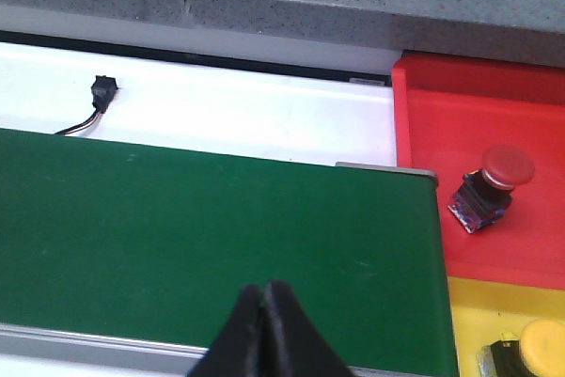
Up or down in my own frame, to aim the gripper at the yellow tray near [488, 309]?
Down.
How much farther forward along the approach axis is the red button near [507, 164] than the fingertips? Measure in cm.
Roughly 22.7 cm.
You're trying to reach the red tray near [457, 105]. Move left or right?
Right.
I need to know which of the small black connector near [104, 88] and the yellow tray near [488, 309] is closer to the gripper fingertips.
The yellow tray.
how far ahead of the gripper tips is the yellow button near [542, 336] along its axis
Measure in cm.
Roughly 12.9 cm.
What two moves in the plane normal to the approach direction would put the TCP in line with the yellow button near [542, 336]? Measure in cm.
Right by 16.6 cm / down by 10.6 cm.
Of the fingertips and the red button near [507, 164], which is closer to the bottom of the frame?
The fingertips.
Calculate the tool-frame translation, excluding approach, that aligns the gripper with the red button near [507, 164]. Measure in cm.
Right by 18.0 cm / down by 2.8 cm.
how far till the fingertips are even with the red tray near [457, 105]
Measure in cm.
Roughly 38.2 cm.
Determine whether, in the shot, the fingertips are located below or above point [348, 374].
Above.
